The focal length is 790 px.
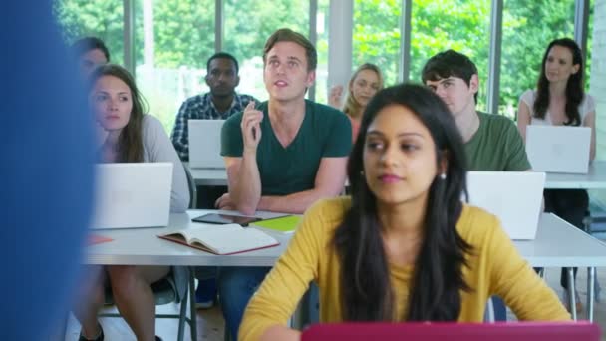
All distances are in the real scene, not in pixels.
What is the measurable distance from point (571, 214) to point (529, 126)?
2.32ft

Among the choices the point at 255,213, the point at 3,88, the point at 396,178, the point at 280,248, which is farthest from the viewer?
the point at 255,213

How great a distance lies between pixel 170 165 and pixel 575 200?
270 centimetres

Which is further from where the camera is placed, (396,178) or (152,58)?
(152,58)

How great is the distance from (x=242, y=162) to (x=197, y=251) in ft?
2.35

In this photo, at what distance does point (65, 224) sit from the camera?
1.59ft

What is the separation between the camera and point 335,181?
3154 mm

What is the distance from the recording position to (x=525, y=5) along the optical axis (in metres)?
8.02

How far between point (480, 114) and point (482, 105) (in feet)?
17.4

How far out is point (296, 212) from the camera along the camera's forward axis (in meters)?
3.01

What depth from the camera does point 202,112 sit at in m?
5.02

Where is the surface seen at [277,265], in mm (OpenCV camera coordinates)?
(-55, 206, 1708)

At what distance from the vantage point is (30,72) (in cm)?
46

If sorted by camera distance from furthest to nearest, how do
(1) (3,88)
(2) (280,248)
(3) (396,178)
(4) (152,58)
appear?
(4) (152,58)
(2) (280,248)
(3) (396,178)
(1) (3,88)

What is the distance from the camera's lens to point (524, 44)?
26.5 feet

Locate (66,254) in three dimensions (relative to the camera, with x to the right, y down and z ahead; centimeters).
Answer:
(-15, 5, 49)

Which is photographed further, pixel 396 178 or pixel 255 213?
pixel 255 213

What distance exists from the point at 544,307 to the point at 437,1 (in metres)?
6.82

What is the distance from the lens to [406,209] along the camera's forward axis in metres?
1.76

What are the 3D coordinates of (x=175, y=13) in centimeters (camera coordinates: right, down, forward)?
(-126, -156, 786)

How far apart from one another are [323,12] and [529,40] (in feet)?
6.97

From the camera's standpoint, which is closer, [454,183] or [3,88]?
[3,88]

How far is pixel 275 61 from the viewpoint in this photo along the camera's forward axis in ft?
10.6
